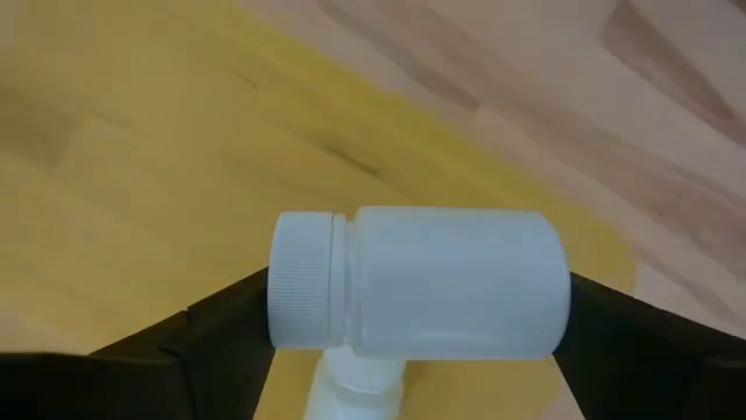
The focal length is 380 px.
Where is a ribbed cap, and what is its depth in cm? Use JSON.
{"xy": [301, 244], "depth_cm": 8.8}
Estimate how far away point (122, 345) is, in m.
0.061
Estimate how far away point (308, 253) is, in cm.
8.7
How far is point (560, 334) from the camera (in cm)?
8.9
